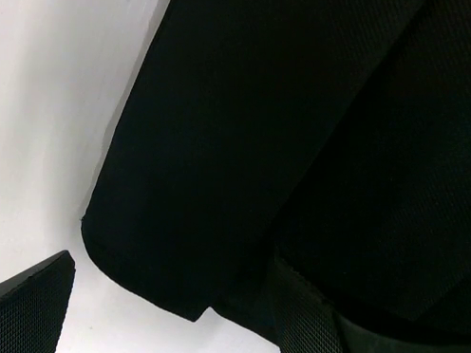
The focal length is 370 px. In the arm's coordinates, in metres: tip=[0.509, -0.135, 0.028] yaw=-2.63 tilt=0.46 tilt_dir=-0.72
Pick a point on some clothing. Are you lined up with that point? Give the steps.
Clothing: at (260, 155)
Going straight down, the gripper lands at: (168, 256)
Gap right in the picture ≈ 0.033 m
Gap up in the picture ≈ 0.045 m
Picture right, in the arm's axes = (cos(yaw), sin(yaw)) = (cos(-2.63), sin(-2.63)) = (-0.872, -0.490)
Picture up, in the arm's axes = (-sin(yaw), cos(yaw)) = (0.490, -0.872)
Move = gap right × picture right + gap up × picture up = 0.033 × (-0.872, -0.490) + 0.045 × (0.490, -0.872) = (-0.007, -0.055) m
Target = tip + move = (0.509, -0.135) + (-0.007, -0.055) = (0.502, -0.190) m
Distance to move = √((-0.007)² + (-0.055)²) = 0.055 m
Lined up (within 0.02 m)? 0.055 ≥ 0.02, so no
